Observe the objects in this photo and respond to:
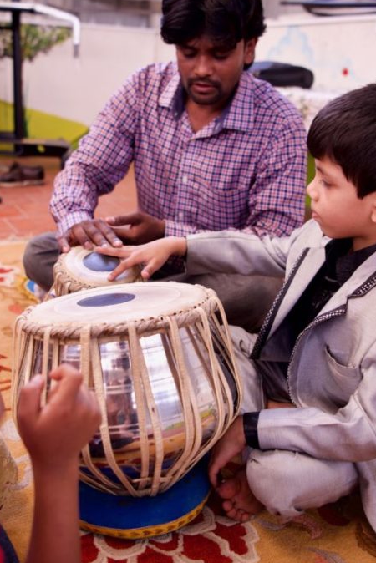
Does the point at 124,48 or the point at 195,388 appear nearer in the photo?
the point at 195,388

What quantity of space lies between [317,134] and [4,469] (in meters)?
0.91

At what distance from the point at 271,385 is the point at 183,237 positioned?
0.42m

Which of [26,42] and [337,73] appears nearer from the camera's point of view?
[337,73]

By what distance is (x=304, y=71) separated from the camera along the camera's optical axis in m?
3.37

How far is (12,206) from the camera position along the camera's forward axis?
12.2ft

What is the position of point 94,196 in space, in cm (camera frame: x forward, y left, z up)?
(201, 30, 27)

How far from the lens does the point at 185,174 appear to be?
6.24 feet

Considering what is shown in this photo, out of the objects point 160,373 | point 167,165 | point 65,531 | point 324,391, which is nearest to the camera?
point 65,531

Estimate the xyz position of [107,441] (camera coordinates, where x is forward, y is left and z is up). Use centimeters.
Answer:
(105, 13, -26)

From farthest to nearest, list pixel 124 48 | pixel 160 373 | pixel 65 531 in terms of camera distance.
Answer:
pixel 124 48 → pixel 160 373 → pixel 65 531

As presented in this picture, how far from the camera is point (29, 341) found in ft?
3.50

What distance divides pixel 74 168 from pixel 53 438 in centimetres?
142

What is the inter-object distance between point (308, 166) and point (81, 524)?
2336 millimetres

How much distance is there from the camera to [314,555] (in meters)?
1.22

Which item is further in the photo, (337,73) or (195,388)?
(337,73)

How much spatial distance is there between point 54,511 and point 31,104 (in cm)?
552

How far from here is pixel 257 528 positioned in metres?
1.29

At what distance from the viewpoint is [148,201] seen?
6.91 ft

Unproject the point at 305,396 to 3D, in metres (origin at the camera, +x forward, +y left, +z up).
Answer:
(1.32, -0.24, -0.24)

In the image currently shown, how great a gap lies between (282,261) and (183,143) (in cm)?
57

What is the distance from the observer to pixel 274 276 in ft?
5.29

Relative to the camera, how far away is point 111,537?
124 centimetres
